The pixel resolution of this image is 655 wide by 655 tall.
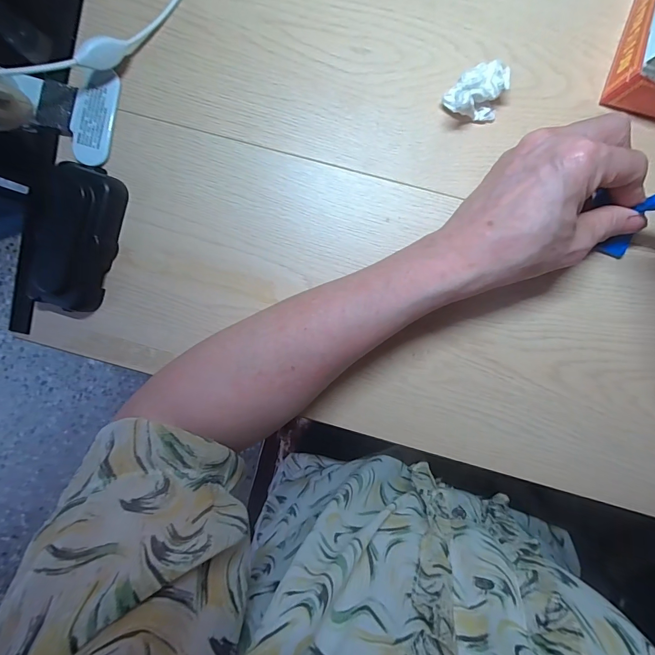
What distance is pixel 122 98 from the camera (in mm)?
279

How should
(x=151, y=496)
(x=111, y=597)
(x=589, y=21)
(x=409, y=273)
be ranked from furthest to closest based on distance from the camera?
(x=589, y=21) > (x=409, y=273) > (x=151, y=496) > (x=111, y=597)

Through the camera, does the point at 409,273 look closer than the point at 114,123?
Yes

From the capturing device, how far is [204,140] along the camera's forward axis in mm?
280

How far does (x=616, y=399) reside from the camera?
27.8 cm

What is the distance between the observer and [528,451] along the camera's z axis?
281 mm

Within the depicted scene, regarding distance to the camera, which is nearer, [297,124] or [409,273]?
[409,273]

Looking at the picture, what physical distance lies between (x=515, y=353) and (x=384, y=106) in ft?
0.695

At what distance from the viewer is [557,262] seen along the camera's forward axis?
218 millimetres

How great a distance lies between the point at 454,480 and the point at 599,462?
13.8 cm

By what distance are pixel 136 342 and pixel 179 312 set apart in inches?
1.66

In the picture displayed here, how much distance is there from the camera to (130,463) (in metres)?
0.197

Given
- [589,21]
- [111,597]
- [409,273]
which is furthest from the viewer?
[589,21]

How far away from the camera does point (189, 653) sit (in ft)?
0.525

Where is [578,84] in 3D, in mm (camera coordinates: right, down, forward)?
(181, -175, 258)

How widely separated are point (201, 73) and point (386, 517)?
14.08 inches

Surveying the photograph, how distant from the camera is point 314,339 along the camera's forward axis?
218 mm

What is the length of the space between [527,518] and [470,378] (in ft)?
0.739

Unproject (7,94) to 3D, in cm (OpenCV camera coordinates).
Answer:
(-21.5, -15.7, 24.0)

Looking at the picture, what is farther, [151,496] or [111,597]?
[151,496]

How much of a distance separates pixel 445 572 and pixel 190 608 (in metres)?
0.148

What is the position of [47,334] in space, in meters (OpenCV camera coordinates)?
(-0.236, 0.005, 0.303)

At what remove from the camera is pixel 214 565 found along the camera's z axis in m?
0.197
